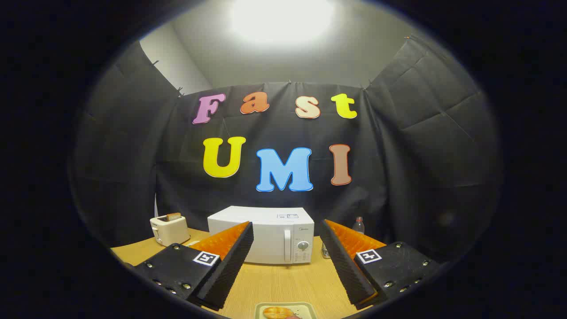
Between the bottle @ <359, 225> and the microwave @ <265, 232>, how far is it?
38.1 cm

Between the spot at <393, 80> and the spot at <192, 208>, how far is it?
167.3 cm

Between the spot at <313, 257> and the spot at <359, 200>, how far is it?
50.7 cm

Between the spot at <410, 153> and the spot at <314, 73>, how far is it?
207.6 cm

